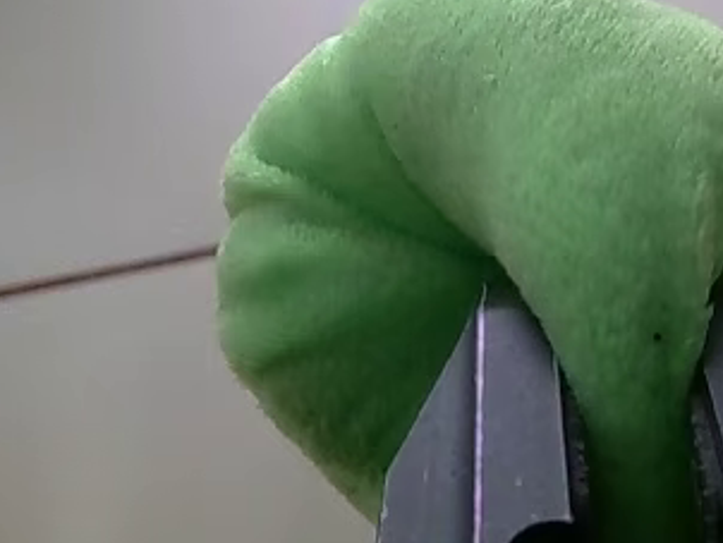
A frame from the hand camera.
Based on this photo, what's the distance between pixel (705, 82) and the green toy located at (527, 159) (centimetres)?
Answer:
1.6 centimetres
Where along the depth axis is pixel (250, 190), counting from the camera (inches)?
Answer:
4.5 inches
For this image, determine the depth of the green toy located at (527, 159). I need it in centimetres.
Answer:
8.0 centimetres
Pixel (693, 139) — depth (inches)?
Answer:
2.9 inches
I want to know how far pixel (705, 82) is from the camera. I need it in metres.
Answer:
0.076 metres
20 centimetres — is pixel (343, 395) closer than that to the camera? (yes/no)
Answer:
yes
